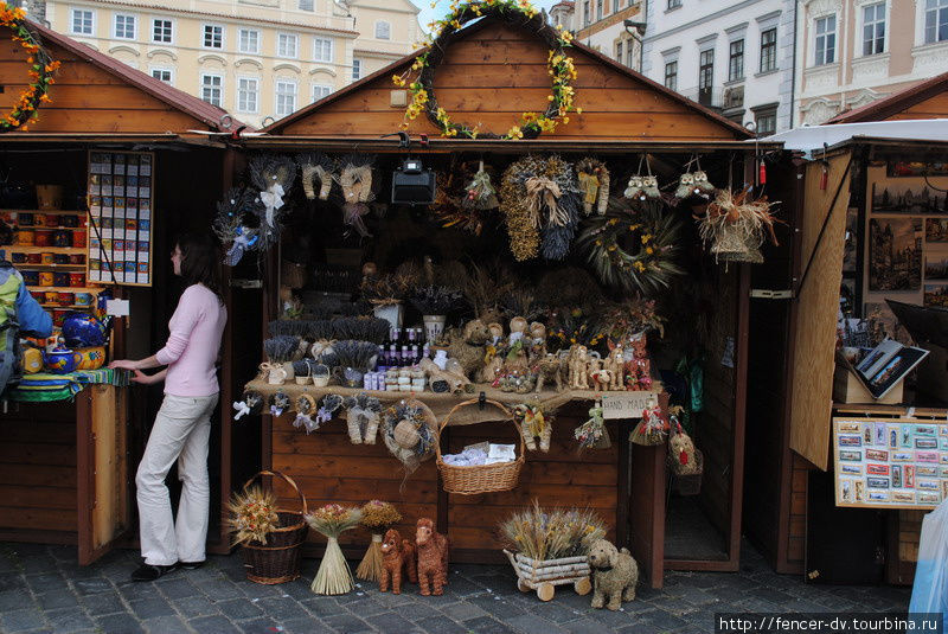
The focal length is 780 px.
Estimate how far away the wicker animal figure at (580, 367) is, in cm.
507.8
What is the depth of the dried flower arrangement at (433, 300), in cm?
580.5
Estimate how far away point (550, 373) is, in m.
5.141
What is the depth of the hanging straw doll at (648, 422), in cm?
495.3
